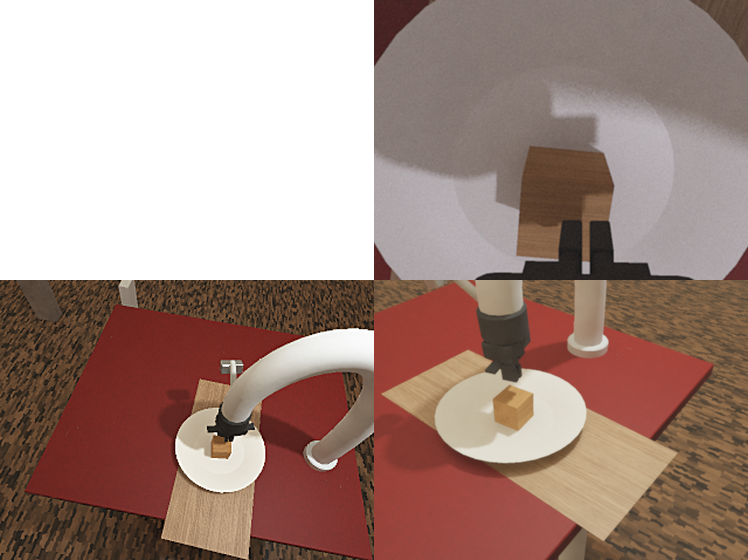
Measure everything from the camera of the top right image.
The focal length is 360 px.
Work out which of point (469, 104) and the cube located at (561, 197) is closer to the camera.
Between the cube located at (561, 197) and point (469, 104), the nearer to the camera turns out to be the cube located at (561, 197).

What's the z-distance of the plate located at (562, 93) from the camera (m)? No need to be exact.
The plate located at (562, 93) sits 0.22 metres from the camera.

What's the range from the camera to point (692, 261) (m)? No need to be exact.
The image puts point (692, 261) at a depth of 0.25 metres.

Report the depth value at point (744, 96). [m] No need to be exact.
From the viewpoint of this photo, point (744, 96) is 0.21 metres away.

